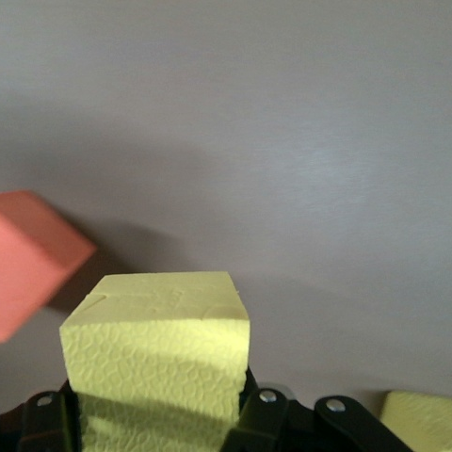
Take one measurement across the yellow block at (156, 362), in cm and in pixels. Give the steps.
Physical span ≈ 5.9 cm
Edges: (65, 362), (247, 362)
Apparent span = 247 − 65 = 182 px
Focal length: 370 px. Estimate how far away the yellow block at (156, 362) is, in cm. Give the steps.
Depth = focal length × physical span / apparent span = 370 × 5.9 / 182 = 12.0 cm
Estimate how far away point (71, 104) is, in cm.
23.4
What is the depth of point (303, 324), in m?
0.26
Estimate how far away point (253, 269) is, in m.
0.25
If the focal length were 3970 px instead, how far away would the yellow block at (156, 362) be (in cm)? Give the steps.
Depth = focal length × physical span / apparent span = 3970 × 5.9 / 182 = 128.7 cm
